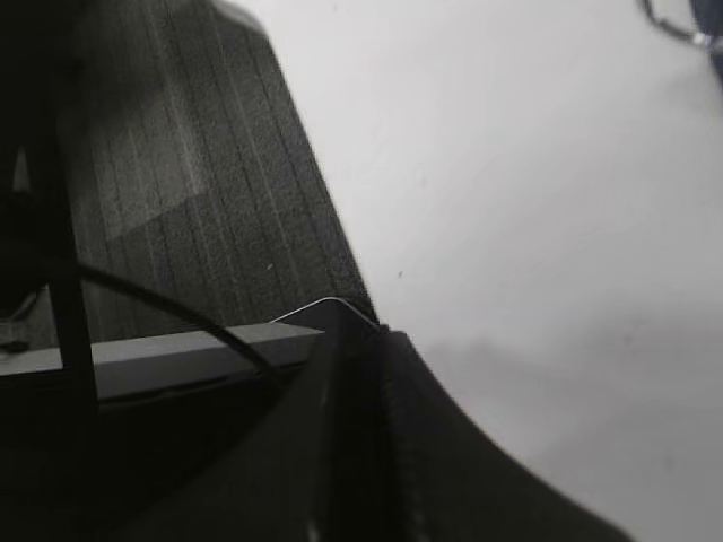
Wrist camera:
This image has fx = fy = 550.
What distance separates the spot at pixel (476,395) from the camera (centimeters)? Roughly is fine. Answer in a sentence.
The distance from the camera to the spot at pixel (476,395) is 16 cm.
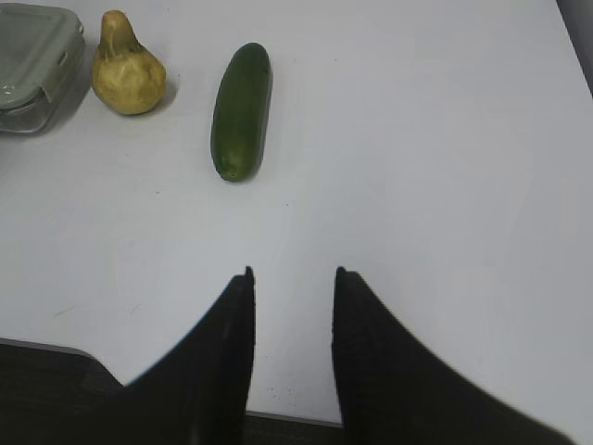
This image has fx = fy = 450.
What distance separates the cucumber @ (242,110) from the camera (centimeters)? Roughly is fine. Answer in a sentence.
The distance from the camera to the cucumber @ (242,110) is 42 cm.
